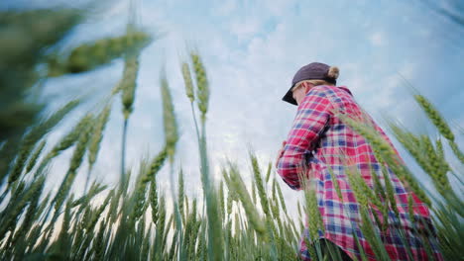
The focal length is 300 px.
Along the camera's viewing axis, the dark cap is 112.1 centimeters out.
